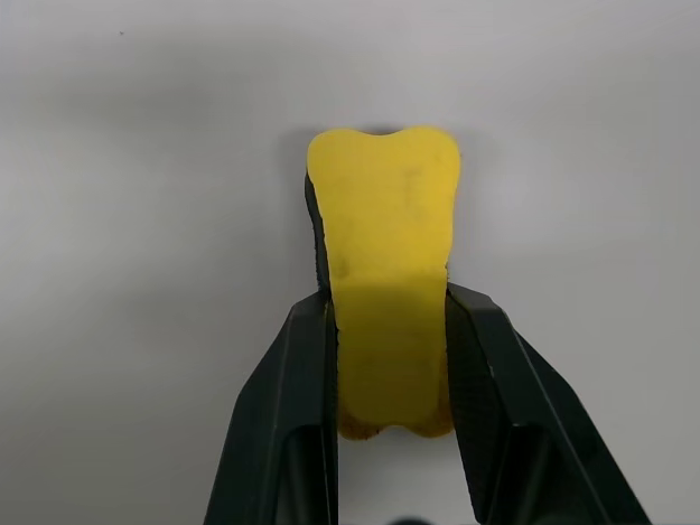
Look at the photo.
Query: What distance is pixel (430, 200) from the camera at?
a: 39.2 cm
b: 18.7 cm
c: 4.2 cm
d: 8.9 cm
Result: d
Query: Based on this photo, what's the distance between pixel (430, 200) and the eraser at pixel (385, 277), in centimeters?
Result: 1.8 cm.
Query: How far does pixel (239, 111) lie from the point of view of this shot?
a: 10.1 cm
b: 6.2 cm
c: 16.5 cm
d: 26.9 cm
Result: a
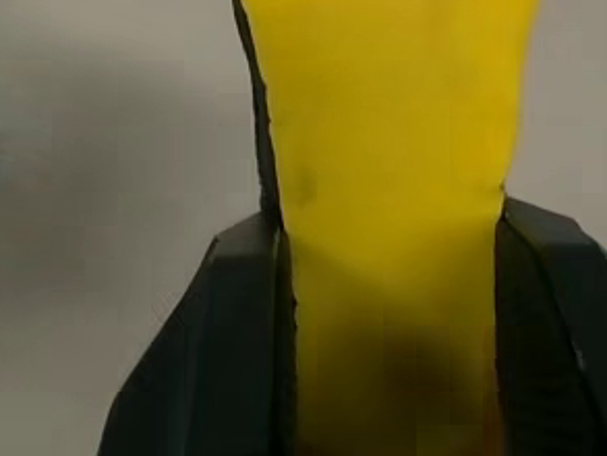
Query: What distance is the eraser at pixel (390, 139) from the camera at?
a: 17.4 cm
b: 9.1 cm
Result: b
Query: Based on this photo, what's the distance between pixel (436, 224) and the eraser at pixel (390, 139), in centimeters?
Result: 1.1 cm.
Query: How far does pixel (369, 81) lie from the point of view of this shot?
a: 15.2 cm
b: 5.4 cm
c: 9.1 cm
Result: c
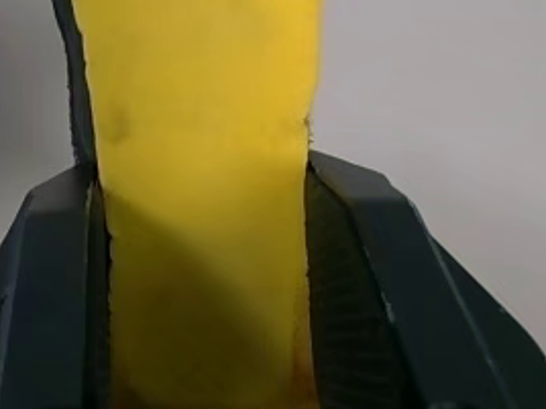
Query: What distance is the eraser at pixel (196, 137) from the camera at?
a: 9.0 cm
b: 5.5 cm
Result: a
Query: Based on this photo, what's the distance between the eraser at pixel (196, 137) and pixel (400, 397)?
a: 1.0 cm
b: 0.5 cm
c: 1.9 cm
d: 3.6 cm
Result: d
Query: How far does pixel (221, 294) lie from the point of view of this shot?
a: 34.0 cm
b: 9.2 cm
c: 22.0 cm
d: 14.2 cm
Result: b
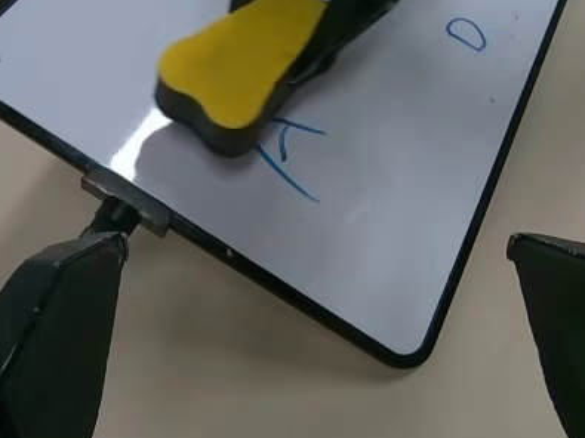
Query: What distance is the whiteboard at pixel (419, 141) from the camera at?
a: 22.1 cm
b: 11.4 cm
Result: a
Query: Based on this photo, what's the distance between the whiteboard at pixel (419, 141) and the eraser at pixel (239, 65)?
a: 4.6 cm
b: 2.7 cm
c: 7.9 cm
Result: c
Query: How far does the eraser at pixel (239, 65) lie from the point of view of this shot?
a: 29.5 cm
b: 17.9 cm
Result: b
